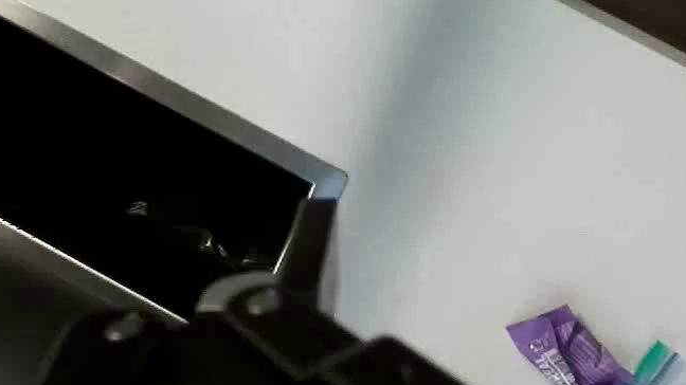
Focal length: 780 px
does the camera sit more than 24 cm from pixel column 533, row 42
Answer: Yes.
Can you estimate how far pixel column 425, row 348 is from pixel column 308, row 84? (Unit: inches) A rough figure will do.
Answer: I get 8 in.
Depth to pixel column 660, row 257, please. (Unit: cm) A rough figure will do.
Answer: The depth is 44 cm.
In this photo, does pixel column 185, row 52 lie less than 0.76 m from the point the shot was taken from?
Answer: Yes.
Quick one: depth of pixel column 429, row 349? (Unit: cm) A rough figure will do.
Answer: I'd say 52 cm.
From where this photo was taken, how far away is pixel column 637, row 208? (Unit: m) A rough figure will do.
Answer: 0.43 m.
